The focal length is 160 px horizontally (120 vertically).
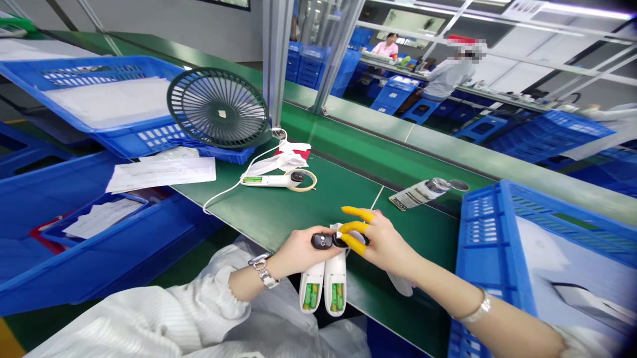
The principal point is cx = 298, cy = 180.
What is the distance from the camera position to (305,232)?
0.26 metres

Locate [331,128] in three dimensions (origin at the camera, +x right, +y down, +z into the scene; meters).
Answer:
(0.148, -0.312, 0.708)

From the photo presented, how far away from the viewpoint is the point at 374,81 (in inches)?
130.93

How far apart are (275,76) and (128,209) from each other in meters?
0.89

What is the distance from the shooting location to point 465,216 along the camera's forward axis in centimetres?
40.7

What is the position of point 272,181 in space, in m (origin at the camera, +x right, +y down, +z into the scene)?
(-0.061, 0.003, 0.366)

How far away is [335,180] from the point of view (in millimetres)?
434

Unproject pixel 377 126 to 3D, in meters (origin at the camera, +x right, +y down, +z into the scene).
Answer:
(0.375, -0.341, 0.744)

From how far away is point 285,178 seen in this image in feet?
1.21

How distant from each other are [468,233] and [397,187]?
201 millimetres

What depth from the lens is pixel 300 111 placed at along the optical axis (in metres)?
0.78

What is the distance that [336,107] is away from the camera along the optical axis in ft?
2.80

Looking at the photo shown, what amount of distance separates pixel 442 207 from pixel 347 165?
33.4 cm

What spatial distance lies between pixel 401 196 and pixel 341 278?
0.27 m

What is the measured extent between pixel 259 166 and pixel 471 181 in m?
0.73

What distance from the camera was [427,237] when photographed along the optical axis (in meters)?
0.36

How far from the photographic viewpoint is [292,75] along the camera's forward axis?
2710 millimetres

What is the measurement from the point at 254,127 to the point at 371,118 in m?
0.73
